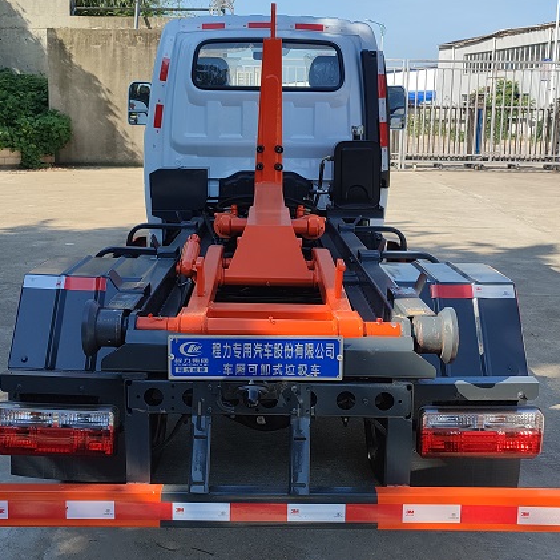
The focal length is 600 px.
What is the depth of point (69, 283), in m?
2.184
